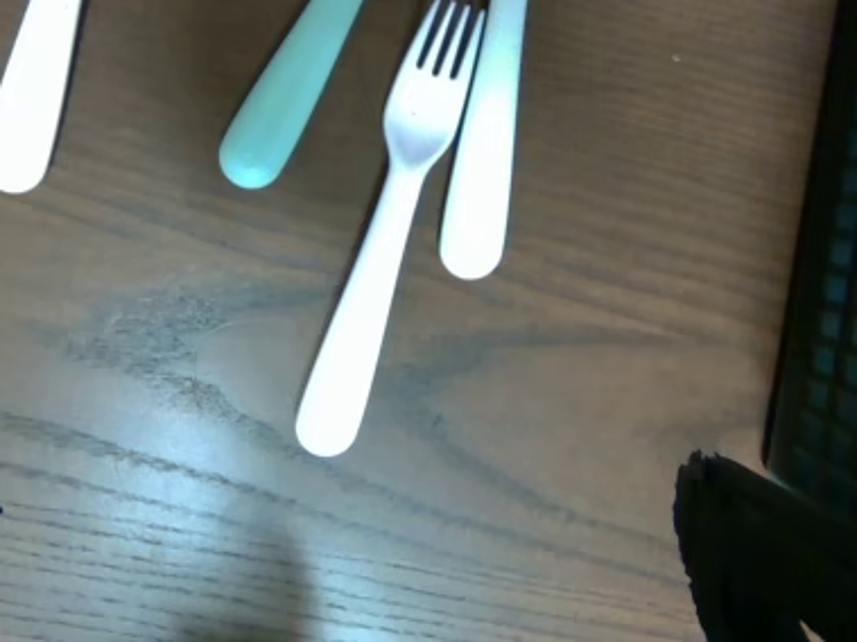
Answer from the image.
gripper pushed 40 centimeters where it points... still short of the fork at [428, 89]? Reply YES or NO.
NO
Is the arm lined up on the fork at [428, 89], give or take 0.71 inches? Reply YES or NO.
NO
